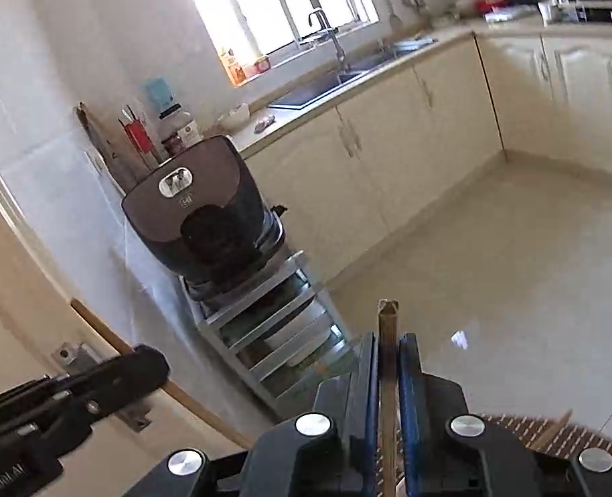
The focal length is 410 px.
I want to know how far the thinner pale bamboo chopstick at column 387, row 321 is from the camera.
0.11 m.
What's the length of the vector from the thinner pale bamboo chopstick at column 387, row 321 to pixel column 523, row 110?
2.08 m.
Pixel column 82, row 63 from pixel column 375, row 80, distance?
1.35 m.
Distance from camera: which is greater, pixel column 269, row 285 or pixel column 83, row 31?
Pixel column 83, row 31.
